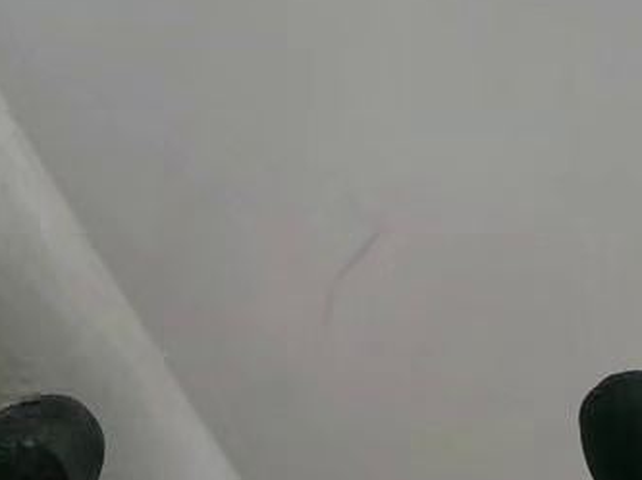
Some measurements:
3D distance between the surface at column 365, row 311 and the surface at column 425, row 209 = 61 mm.
3D distance between the surface at column 346, row 359 and the surface at column 294, row 369 = 28 mm.
3D distance between the surface at column 484, row 344 and the surface at column 83, row 475 = 350 mm.
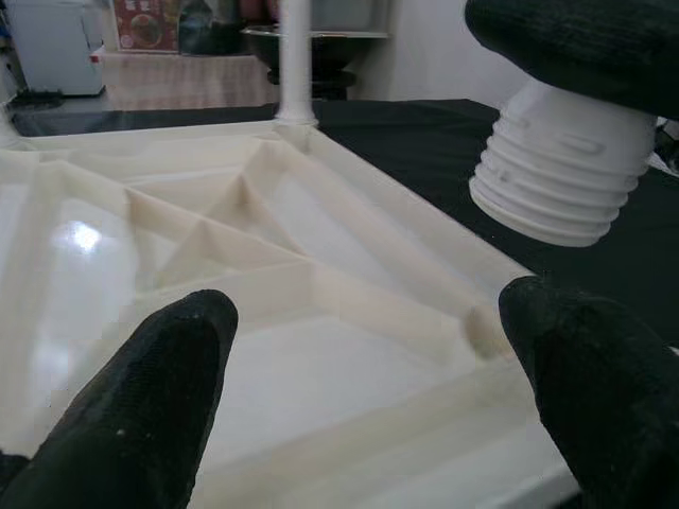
3D distance between the surface at column 614, row 318 and the surface at column 171, row 383 = 73 mm.
3D distance between the surface at column 170, row 362 and the surface at column 127, row 387 = 8 mm.
3D distance between the surface at column 156, row 20 and the surface at column 524, row 354 = 1215 mm.
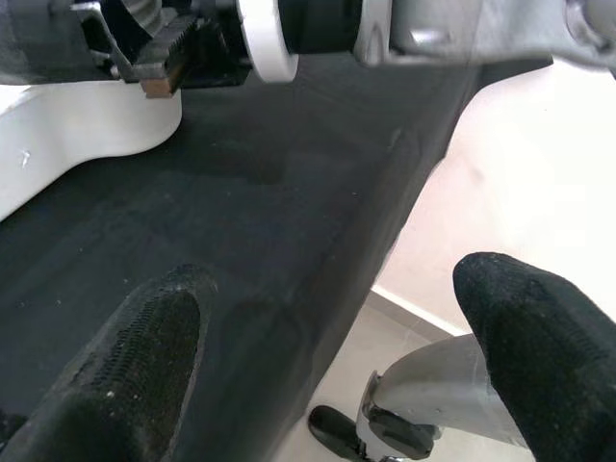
3D distance between the surface at column 567, row 319 and the surface at column 295, row 272 = 120 mm.
3D distance between the surface at column 82, row 32 and the surface at column 602, row 137 = 610 mm.
3D distance between the surface at column 174, row 173 and the surface at column 185, row 30 = 82 mm.
